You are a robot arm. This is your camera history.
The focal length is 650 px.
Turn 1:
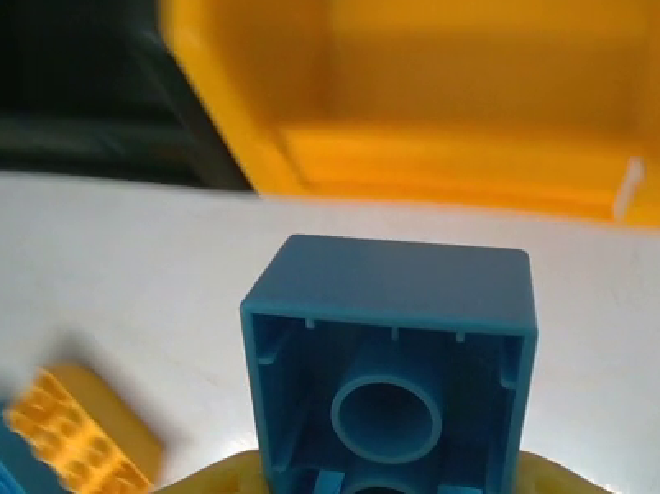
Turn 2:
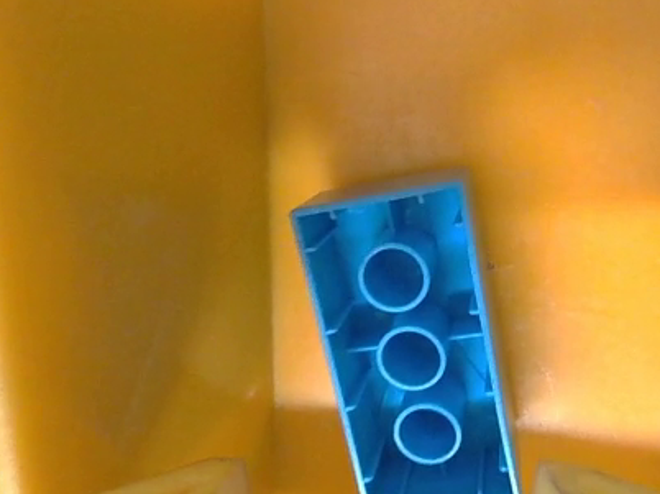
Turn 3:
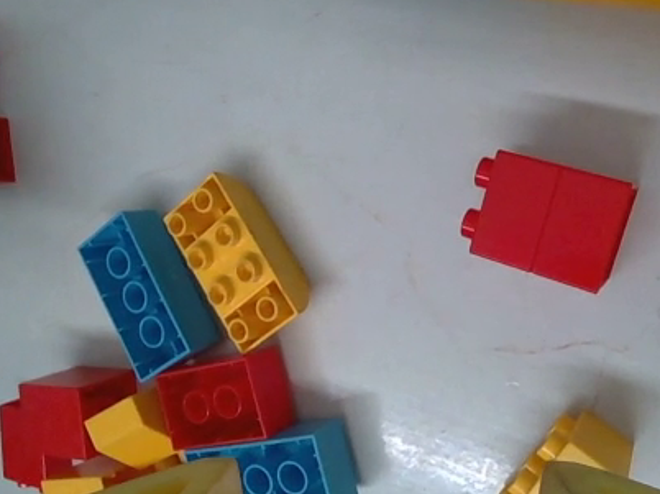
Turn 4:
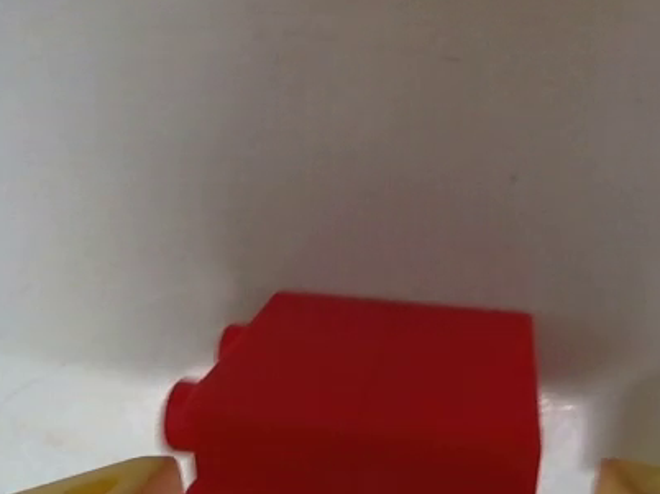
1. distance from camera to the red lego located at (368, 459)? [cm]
6.8
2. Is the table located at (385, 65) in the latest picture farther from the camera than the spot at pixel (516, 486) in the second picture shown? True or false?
False.
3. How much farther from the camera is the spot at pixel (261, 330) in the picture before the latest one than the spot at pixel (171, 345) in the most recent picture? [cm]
13.6
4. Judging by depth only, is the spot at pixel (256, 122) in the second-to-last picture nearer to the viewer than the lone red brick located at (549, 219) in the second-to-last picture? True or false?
False.
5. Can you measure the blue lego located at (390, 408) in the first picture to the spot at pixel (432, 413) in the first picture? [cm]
1.0
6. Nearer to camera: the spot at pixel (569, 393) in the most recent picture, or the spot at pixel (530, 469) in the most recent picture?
spot at pixel (530, 469) in the most recent picture
